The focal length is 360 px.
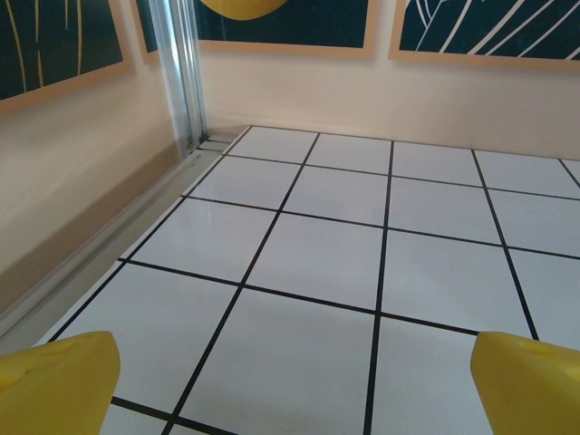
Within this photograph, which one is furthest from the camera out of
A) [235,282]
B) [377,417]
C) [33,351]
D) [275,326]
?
[235,282]

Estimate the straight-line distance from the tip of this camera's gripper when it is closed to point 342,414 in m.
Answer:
0.12

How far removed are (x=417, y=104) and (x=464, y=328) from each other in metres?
0.30

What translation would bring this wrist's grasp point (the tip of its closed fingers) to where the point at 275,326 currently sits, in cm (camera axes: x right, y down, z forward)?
(-1.0, 3.7, 14.3)

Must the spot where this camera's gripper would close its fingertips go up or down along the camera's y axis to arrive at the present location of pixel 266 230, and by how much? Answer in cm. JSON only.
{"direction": "up", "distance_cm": 2.4}

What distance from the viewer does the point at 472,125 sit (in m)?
0.44

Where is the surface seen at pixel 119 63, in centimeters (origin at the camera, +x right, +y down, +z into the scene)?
(-18.7, -17.2, 39.2)

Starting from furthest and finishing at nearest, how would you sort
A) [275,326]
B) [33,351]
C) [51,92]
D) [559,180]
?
[559,180]
[51,92]
[275,326]
[33,351]

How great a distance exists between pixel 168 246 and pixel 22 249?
13.5 centimetres

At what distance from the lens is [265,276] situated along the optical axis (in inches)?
10.78

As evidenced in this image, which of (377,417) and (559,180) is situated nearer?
(377,417)

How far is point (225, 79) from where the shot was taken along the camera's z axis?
1.624ft

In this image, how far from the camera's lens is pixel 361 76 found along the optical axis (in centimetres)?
44.6

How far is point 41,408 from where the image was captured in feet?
0.22

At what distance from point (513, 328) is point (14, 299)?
39.4 cm

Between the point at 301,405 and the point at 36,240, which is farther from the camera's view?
the point at 36,240

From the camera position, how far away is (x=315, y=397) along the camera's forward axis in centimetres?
19.7

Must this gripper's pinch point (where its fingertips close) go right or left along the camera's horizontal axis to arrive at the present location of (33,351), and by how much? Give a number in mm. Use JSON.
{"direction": "left", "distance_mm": 59}

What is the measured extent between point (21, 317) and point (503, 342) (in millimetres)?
293

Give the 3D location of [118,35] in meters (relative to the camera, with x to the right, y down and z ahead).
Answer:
(-0.184, -0.199, 0.385)

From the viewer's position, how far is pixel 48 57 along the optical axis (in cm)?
31.2

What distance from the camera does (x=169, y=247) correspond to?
0.990 feet

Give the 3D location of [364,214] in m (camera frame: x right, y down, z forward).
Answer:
(0.072, -0.005, 0.341)

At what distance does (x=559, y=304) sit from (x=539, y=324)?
2.9 cm

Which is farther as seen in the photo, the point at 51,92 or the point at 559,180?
the point at 559,180

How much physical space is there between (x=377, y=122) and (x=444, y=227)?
20.3 cm

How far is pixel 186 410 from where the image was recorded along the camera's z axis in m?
0.19
